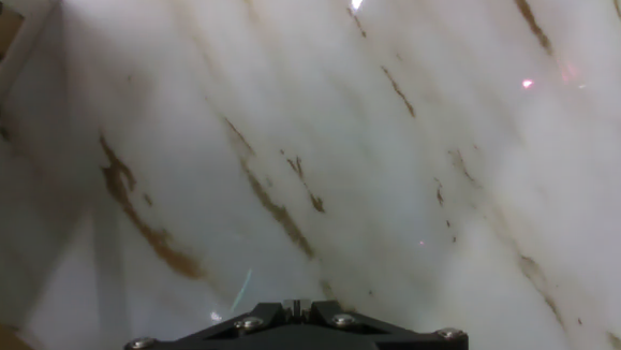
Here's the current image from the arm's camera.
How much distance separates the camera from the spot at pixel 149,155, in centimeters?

about 31.1 cm

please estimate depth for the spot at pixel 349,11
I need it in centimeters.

about 31.1 cm

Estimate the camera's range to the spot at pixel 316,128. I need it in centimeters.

about 30.9 cm

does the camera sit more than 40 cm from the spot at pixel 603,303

no

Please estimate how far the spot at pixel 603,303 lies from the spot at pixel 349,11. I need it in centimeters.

about 23.9 cm

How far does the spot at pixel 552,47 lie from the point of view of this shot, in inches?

about 12.1 in

